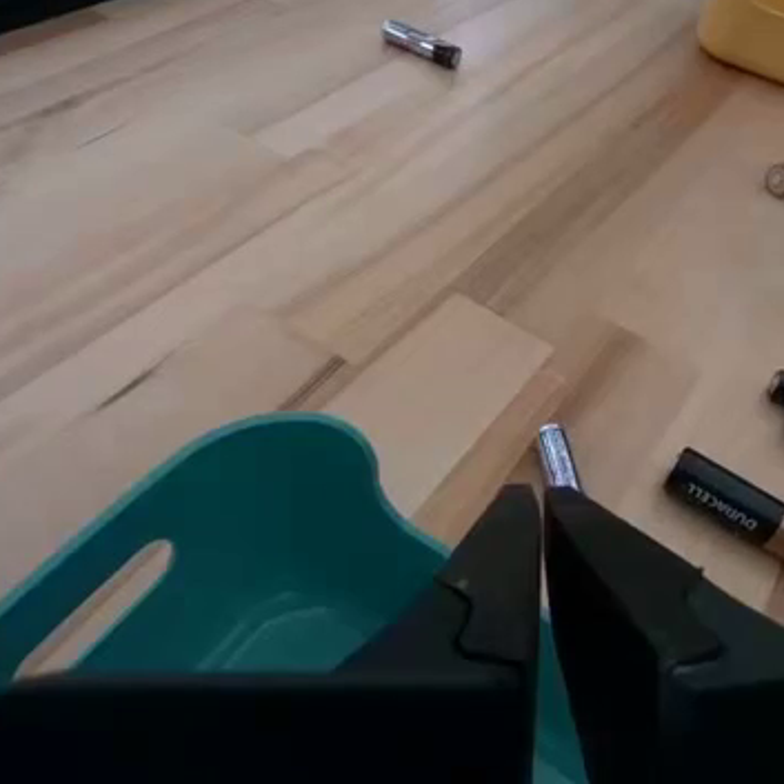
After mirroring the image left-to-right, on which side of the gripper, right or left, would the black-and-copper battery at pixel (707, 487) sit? Left.
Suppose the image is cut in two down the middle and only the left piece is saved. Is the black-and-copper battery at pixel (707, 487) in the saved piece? No.
